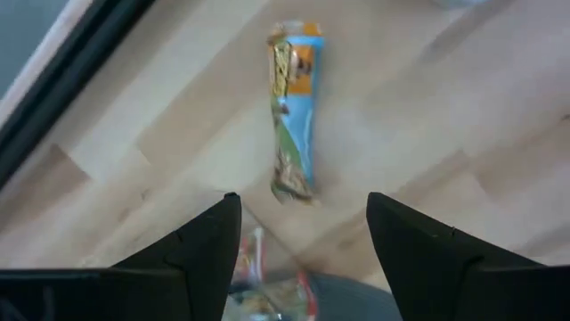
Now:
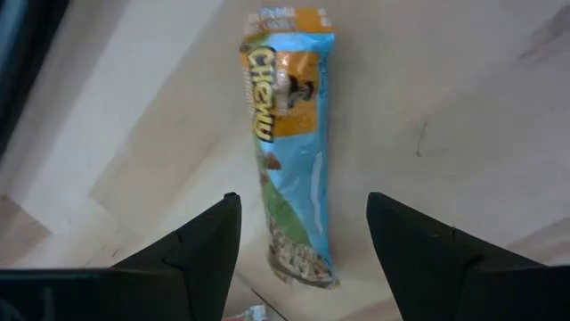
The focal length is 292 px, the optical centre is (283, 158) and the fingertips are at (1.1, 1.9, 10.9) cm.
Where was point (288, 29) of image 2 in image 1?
[298, 33]
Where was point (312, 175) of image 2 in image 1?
[305, 123]
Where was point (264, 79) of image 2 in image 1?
[283, 59]
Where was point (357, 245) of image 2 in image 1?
[331, 176]
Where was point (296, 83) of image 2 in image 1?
[302, 62]
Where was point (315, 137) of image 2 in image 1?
[310, 98]
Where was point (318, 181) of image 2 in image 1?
[308, 128]
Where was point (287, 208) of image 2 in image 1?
[290, 141]
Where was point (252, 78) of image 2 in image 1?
[275, 59]
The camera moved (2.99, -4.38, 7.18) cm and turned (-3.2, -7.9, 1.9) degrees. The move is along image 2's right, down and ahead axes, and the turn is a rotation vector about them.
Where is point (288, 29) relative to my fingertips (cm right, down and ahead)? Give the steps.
Same point in image 1: (298, 33)
Lens distortion: small
With the camera's turn undone = (298, 33) rotated by (3.2, 7.9, -1.9) degrees = (335, 10)
Shift in x = 335 - 288 = 47 px
Pixels from centre = 335 - 283 = 52 px
Depth = (focal length × move right - pixels from centre × move ahead) / shift = (292 × 2.99 - 52 × 7.18) / 47 = (873.08 - 373.36) / 47 = 499.72 / 47 = 10.6 cm
Right of the camera = (x - centre x) × depth / focal length = (288 - 283) × 10.6 / 292 = 0.2 cm
Down from the camera = (y - centre y) × depth / focal length = (29 - 158) × 10.6 / 292 = -4.7 cm
Offset = (right, down, depth) - fingertips = (0.2, -4.7, 10.6) - (1.1, 1.9, 10.9) = (-0.9, -6.6, -0.3) cm
If I closed now, would that point be between the fingertips? no
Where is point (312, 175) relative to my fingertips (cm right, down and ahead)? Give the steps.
Same point in image 1: (305, 123)
Lens distortion: small
With the camera's turn undone = (305, 123) rotated by (3.2, 7.9, -1.9) degrees = (345, 104)
Shift in y = 104 - 175 = -71 px
Pixels from centre = 104 - 158 = -54 px
Depth = (focal length × move down - pixels from centre × move ahead) / shift = (292 × (-4.38) - (-54) × 7.18) / (-71) = (-1278.96 - (-387.72)) / (-71) = -891.24 / (-71) = 12.6 cm
Right of the camera = (x - centre x) × depth / focal length = (312 - 283) × 12.6 / 292 = 1.3 cm
Down from the camera = (y - centre y) × depth / focal length = (175 - 158) × 12.6 / 292 = 0.7 cm
Offset = (right, down, depth) - fingertips = (1.3, 0.7, 12.6) - (1.1, 1.9, 10.9) = (0.2, -1.2, 1.7) cm
If I closed now, would that point be between the fingertips? no
